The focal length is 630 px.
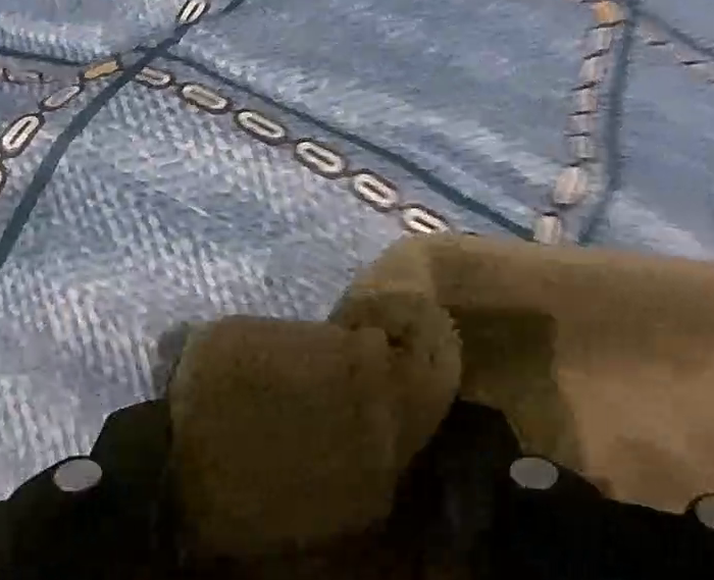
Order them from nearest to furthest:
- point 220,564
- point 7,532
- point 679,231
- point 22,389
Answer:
point 7,532, point 220,564, point 22,389, point 679,231

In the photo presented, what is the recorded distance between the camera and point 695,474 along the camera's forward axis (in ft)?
0.420

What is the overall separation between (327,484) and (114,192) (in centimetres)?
9.4

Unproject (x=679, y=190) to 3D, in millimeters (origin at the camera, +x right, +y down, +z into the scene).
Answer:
(105, -29, 183)

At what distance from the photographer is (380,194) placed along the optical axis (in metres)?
0.162

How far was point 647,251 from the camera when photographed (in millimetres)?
171

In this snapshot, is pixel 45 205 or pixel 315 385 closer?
pixel 315 385

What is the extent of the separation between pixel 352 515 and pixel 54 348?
8.0 centimetres

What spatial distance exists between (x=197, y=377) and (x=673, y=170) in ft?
0.544

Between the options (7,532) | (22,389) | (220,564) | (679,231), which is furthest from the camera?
(679,231)

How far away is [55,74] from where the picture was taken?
160mm

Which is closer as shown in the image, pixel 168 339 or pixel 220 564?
pixel 220 564

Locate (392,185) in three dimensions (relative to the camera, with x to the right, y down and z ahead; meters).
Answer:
(0.009, -0.028, 0.164)

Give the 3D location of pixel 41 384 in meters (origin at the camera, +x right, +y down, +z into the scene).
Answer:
(-0.071, 0.024, 0.129)

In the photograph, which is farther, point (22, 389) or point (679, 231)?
point (679, 231)

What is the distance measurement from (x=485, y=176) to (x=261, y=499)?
11.1cm

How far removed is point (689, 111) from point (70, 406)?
8.48 inches

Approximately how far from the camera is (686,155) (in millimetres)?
190

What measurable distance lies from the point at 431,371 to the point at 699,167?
145 millimetres

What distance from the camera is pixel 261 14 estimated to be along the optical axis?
0.181m

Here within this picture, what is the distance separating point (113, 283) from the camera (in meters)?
0.140

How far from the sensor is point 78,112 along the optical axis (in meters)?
0.154

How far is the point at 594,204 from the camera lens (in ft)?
0.572
